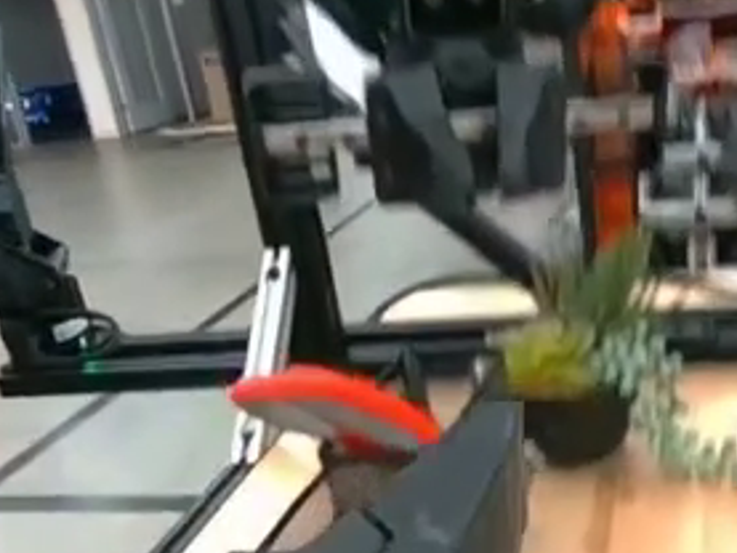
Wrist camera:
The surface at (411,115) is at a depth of 35 cm.
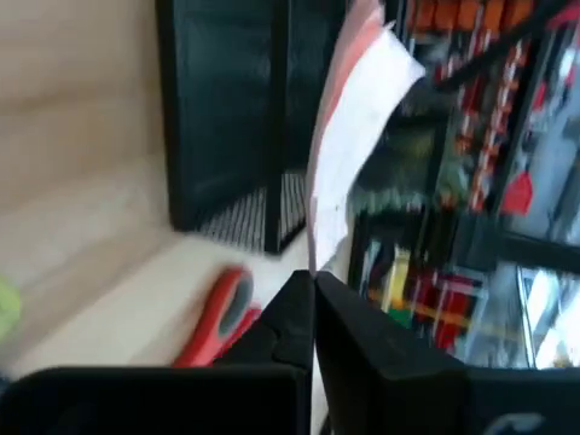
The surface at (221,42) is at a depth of 17 cm.
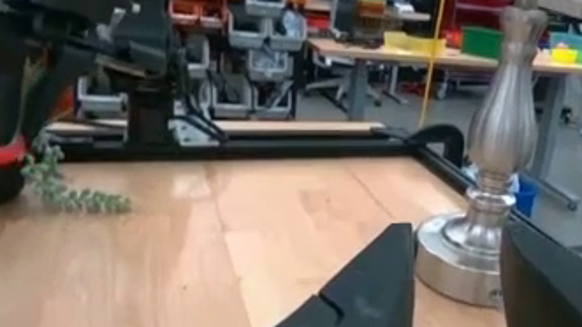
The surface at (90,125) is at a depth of 83 cm.
